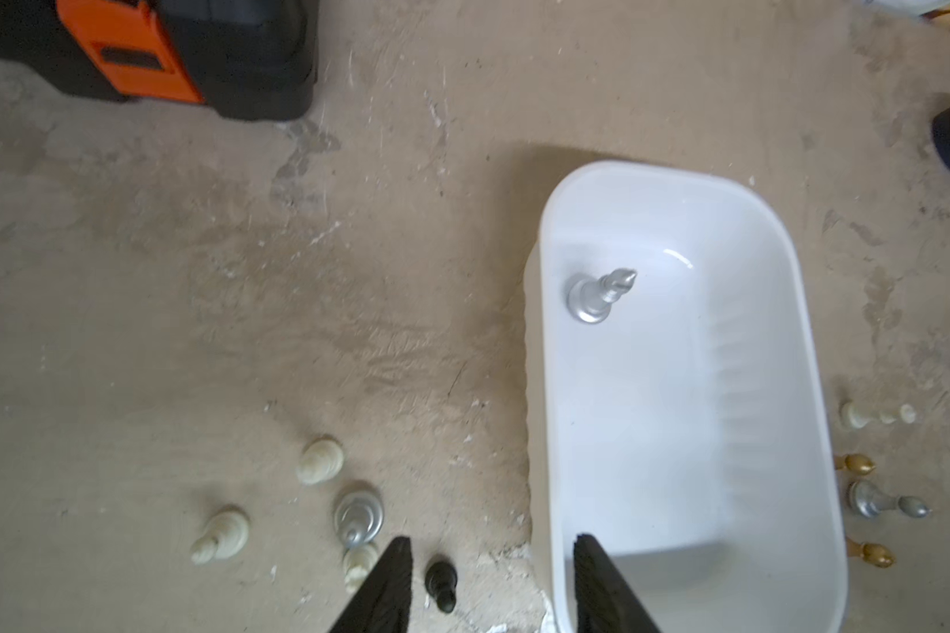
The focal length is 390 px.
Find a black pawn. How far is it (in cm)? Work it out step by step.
Location: (442, 579)
Edges: (441, 559), (441, 610)
Apparent span = 610 − 559 = 51 px
Physical span ≈ 2.6 cm
Distance from the camera = focal length × physical span / apparent span = 390 × 2.6 / 51 = 19.9 cm
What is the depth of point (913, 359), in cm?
33.6
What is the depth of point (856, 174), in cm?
36.3
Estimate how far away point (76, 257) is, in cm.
19.9
